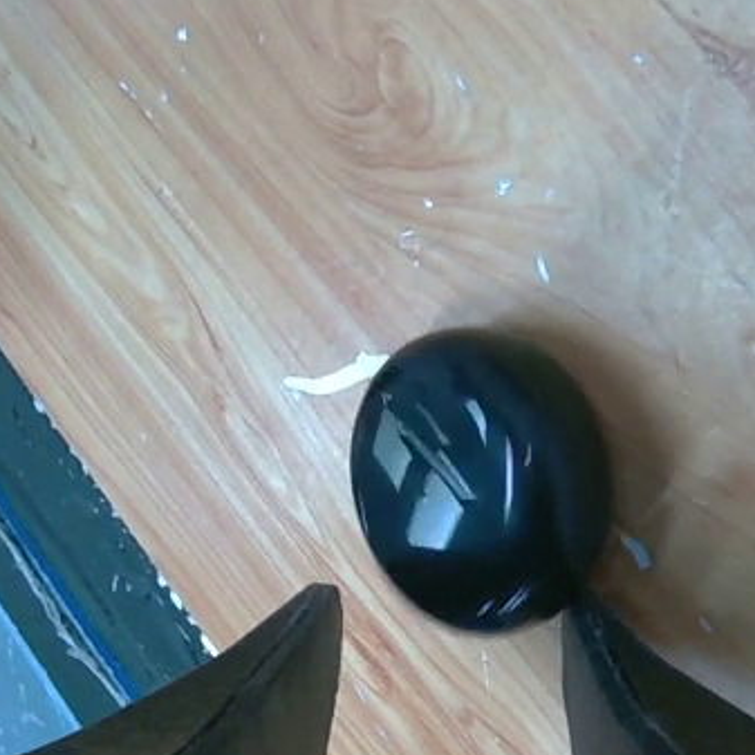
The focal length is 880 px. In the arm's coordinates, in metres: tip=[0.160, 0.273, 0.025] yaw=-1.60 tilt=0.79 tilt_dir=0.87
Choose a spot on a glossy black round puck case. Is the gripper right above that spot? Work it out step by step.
Glossy black round puck case: pixel (478, 476)
Where the gripper would land: (450, 610)
Offset right in the picture: about 0.011 m
Offset up in the picture: about 0.029 m
Picture right, in the arm's axes = (cos(yaw), sin(yaw)) = (cos(-1.60), sin(-1.60)) = (-0.029, -1.000)
Picture up, in the arm's axes = (-sin(yaw), cos(yaw)) = (1.000, -0.029)
Move = offset right * picture right + offset up * picture up = 0.011 * (-0.029, -1.000) + 0.029 * (1.000, -0.029) = (0.029, -0.012) m
Target = tip + move = (0.160, 0.273) + (0.029, -0.012) = (0.189, 0.261) m
Distance to move = sqrt(0.029^2 + (-0.012)^2) = 0.031 m
Lined up (within 0.02 m)? 0.031 >= 0.02, so no
